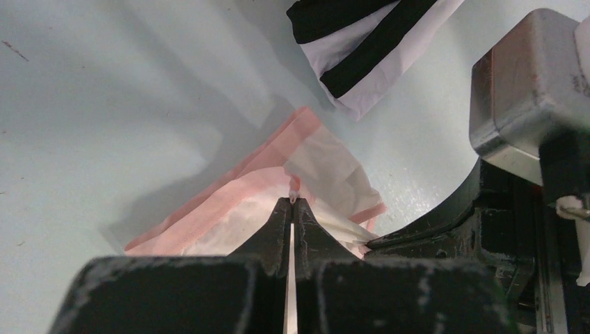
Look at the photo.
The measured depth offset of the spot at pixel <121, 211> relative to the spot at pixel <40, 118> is 2.3 cm.
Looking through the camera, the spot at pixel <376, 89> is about 19.8 cm away.
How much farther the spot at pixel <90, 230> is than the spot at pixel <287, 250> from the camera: 6.9 cm.
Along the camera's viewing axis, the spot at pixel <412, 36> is 18.4 cm out.
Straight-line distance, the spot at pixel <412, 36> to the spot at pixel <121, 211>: 19.9 cm.
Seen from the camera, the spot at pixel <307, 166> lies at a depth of 20.8 cm.
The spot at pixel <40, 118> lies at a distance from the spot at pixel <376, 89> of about 18.5 cm.
